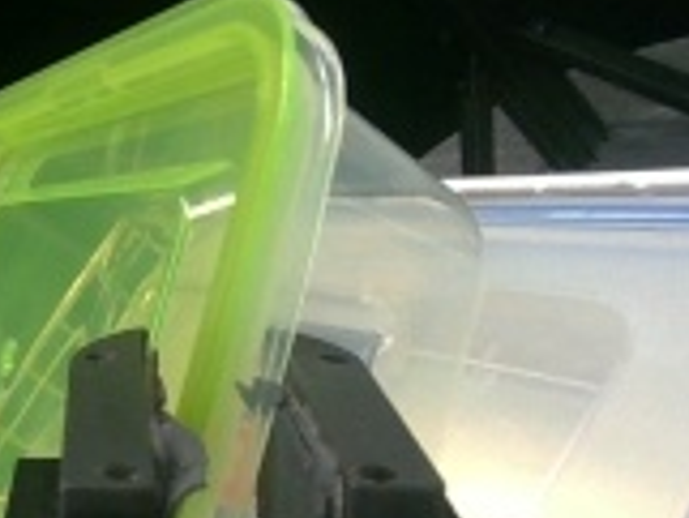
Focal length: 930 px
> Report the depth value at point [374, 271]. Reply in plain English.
Measured from the camera, point [374, 271] is 6.5 in away.
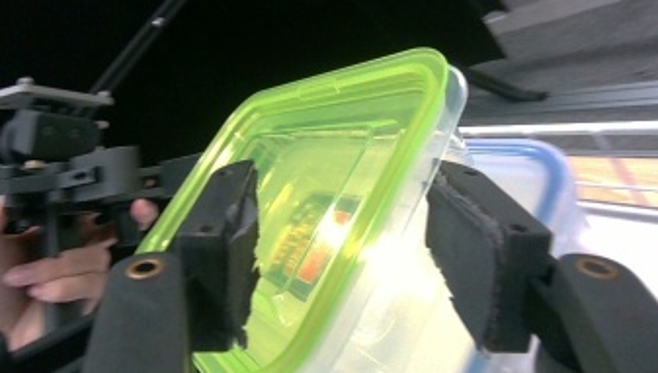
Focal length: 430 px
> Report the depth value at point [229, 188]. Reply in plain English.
Measured from the camera, point [229, 188] is 3.7 in away.
